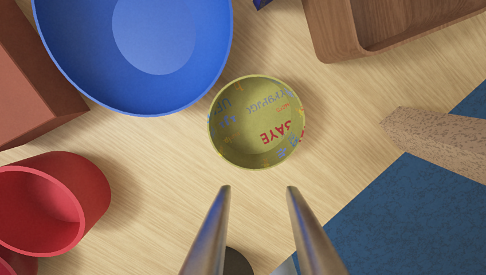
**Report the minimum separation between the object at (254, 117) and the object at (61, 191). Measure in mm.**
123 mm.

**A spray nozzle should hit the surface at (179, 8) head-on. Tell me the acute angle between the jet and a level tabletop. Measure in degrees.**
90°.

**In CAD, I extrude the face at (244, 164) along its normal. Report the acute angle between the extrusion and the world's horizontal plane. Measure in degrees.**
1°.

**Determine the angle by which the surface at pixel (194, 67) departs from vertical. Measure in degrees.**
55°.

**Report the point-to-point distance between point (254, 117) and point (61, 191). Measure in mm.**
215 mm.

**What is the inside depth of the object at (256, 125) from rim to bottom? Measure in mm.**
34 mm.

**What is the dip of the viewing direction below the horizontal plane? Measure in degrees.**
74°.

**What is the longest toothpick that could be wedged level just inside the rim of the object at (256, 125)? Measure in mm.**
75 mm.

